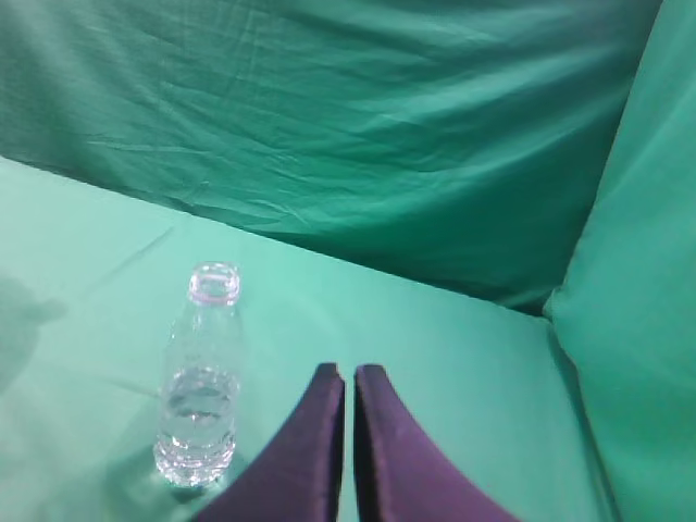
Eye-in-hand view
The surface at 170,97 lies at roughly 30 inches from the camera.
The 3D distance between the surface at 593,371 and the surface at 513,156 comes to 11 inches.
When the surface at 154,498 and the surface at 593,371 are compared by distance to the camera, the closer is the surface at 154,498.
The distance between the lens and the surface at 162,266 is 26 inches.
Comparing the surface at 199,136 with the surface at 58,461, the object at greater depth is the surface at 199,136.
